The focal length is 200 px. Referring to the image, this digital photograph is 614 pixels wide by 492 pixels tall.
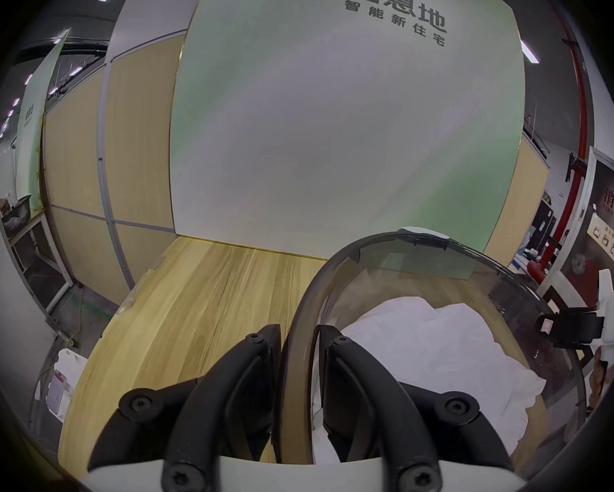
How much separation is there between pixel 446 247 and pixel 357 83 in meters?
0.42

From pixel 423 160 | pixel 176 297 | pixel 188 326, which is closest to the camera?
pixel 188 326

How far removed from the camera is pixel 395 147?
17.21 inches

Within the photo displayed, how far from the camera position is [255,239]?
58.2 cm

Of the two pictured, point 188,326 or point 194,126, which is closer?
point 188,326

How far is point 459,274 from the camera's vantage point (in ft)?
0.79

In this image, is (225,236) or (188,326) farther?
(225,236)

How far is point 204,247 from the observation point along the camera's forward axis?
21.82 inches

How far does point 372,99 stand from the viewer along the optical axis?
0.38 meters

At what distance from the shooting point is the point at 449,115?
37.2 centimetres

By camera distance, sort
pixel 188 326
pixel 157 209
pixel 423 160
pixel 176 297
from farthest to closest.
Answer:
pixel 157 209 → pixel 423 160 → pixel 176 297 → pixel 188 326

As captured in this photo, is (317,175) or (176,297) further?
(317,175)

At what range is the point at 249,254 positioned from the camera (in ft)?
1.87

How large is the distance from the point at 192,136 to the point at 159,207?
0.27 metres

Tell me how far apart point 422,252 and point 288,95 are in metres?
0.44

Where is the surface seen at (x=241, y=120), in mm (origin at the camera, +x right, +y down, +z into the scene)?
(-164, -315, 409)

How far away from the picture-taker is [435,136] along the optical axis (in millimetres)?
410

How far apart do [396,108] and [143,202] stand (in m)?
0.83

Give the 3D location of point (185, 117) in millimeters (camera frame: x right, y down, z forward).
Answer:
(-329, -350, 392)

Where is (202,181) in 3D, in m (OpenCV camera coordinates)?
(-0.296, -0.181, 0.489)

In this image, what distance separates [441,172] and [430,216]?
138mm

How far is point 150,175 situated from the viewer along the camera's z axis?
0.47 m

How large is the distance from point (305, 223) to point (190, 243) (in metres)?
0.37
